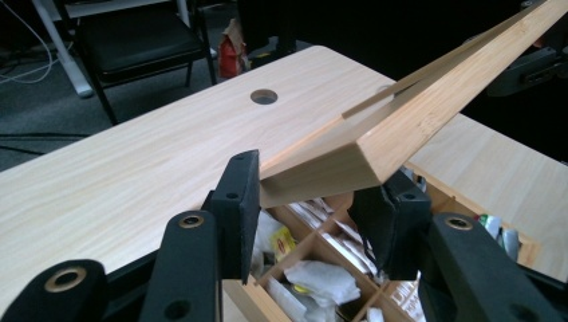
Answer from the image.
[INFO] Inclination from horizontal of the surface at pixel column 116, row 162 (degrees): 0
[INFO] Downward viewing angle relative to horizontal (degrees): 46
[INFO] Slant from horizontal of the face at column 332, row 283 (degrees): 33
